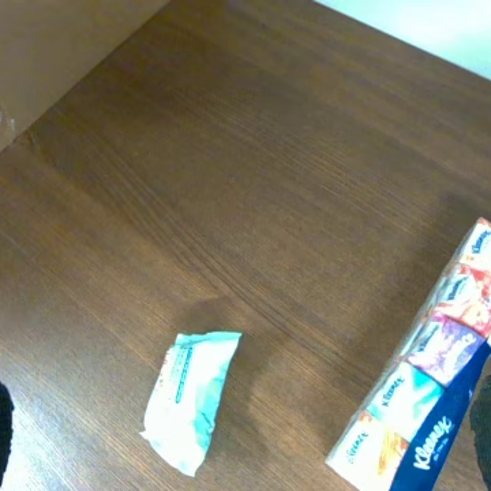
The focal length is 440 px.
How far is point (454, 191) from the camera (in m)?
0.499
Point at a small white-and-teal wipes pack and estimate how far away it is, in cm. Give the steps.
Pixel: (186, 394)
Edge pixels: (168, 462), (204, 335)
Size in the image = sqrt((204 - 168)^2 + (462 - 335)^2) = 132 px
Real size: about 11.1 cm
Distance = focal length * real size / size in the image = 440 * 11.1 / 132 = 37.0 cm
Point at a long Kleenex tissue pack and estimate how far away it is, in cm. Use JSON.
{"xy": [389, 452], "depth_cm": 34.7}
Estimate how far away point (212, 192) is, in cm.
52.1
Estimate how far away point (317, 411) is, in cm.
41.6
